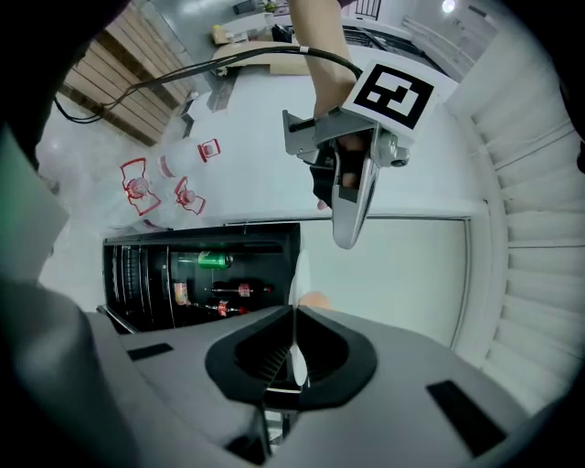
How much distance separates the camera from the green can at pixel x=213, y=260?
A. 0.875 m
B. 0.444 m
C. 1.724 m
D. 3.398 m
B.
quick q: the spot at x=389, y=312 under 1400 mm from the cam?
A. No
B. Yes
B.
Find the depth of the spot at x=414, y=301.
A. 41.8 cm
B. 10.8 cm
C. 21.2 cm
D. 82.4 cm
D.
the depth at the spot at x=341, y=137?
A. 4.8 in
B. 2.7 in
A.
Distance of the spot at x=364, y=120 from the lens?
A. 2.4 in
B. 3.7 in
B.
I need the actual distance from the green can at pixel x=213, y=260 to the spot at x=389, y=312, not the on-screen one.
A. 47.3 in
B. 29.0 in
A.
